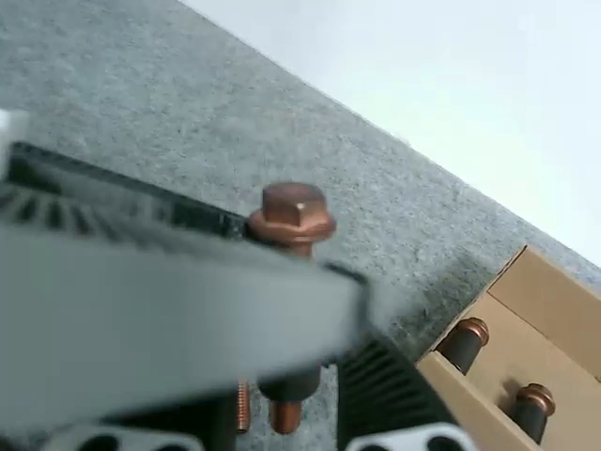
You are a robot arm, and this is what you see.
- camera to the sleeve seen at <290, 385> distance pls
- Approximately 11.3 centimeters.
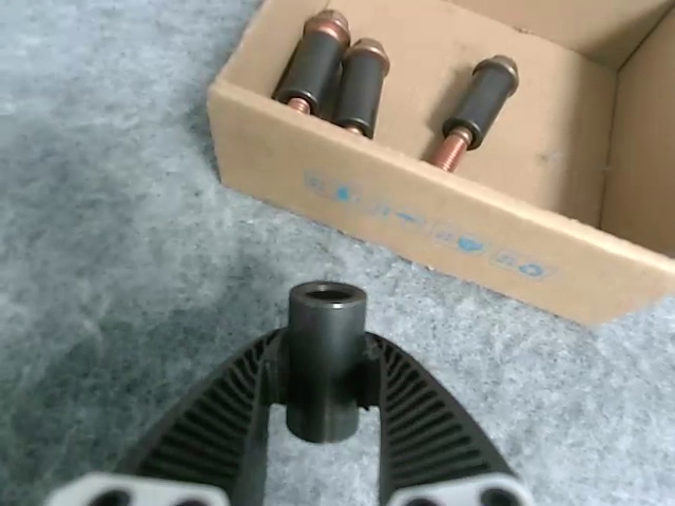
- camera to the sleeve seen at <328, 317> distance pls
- Approximately 11.0 centimeters.
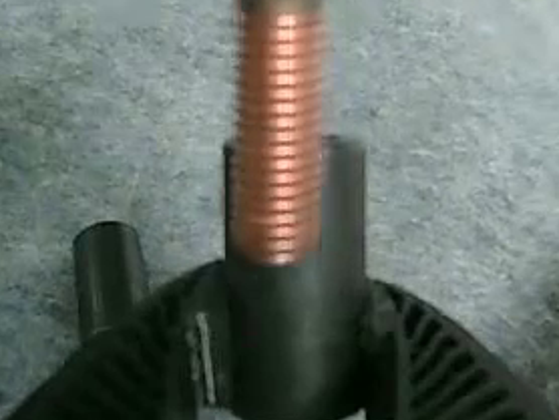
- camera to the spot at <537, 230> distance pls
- Approximately 29.7 centimeters.
